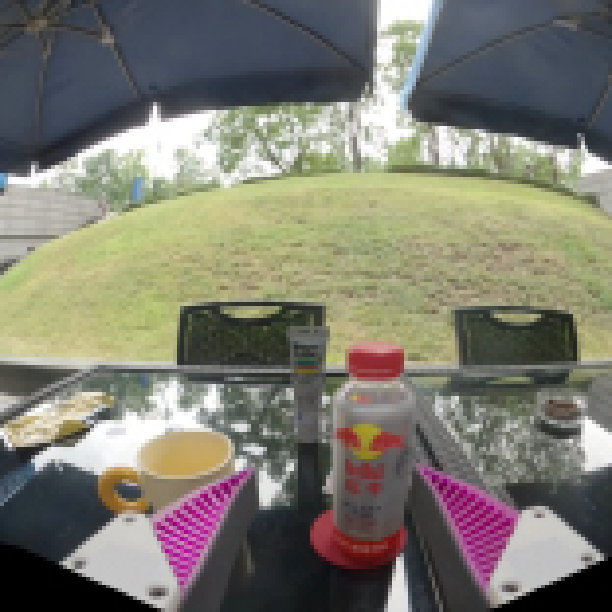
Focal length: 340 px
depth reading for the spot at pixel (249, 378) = 74.9 centimeters.
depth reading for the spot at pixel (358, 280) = 345.4 centimeters.
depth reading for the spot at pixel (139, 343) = 309.2 centimeters.
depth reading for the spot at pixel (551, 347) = 88.2 centimeters.
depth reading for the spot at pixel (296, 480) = 36.1 centimeters.
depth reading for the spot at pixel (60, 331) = 334.6 centimeters.
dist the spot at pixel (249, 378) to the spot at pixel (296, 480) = 40.6 centimeters.
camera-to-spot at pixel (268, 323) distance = 105.2 centimeters.
